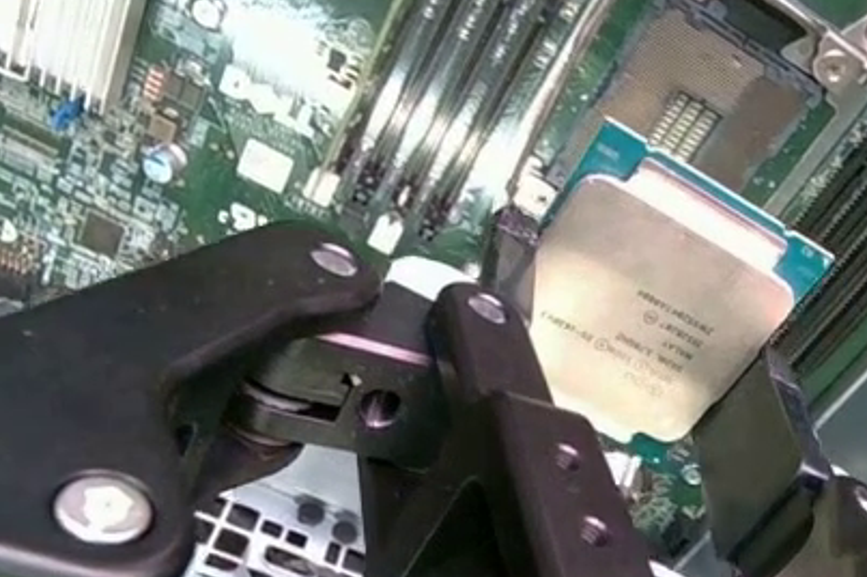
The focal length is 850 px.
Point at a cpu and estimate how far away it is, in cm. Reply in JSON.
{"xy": [672, 293], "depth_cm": 14.3}
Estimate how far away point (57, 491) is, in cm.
6.1
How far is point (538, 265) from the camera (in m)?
0.140
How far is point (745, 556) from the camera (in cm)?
13.2
